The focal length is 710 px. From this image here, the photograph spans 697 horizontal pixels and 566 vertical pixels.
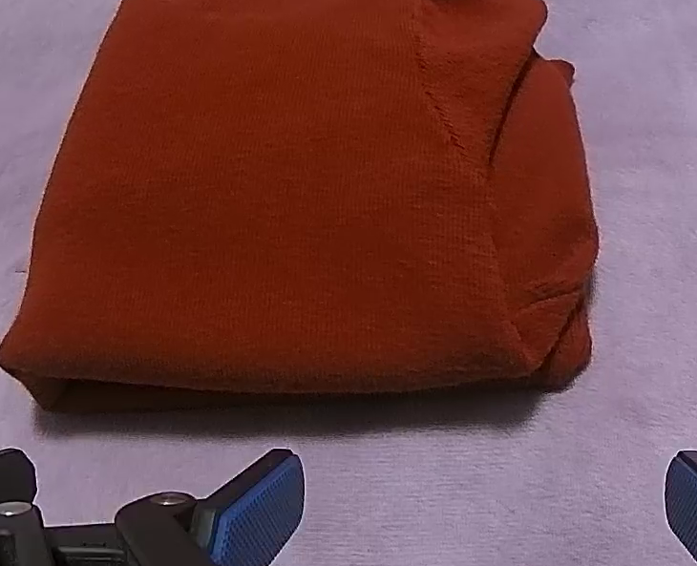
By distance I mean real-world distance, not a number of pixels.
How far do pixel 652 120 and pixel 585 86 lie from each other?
0.040 meters

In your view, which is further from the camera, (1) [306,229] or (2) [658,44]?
(2) [658,44]

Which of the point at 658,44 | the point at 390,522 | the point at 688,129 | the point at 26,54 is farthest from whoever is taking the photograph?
the point at 26,54

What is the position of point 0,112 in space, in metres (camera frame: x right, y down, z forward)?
(-0.240, -0.113, 0.432)

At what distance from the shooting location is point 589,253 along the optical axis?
254 mm

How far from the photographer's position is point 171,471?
26.9cm

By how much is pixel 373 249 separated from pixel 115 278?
103mm

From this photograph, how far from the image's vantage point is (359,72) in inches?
11.71

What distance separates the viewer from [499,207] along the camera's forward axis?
25.4 cm

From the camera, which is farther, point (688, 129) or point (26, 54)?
point (26, 54)

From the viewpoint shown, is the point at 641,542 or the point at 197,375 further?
the point at 197,375

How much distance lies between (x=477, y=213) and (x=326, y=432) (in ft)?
0.324

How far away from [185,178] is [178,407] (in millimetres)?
91

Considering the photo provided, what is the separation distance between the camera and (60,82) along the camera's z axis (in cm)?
43.2

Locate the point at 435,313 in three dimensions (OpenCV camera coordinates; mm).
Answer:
(29, 10, 238)

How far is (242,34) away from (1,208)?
6.91 inches

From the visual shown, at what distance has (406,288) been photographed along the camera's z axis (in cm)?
24.4

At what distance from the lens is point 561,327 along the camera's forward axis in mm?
243

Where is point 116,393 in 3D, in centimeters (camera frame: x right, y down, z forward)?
(-10.0, 4.6, 28.9)

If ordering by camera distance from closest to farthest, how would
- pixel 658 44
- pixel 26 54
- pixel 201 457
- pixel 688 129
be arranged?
pixel 201 457
pixel 688 129
pixel 658 44
pixel 26 54

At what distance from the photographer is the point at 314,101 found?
0.291 meters

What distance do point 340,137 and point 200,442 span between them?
13.1 centimetres

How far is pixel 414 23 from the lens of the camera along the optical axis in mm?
320
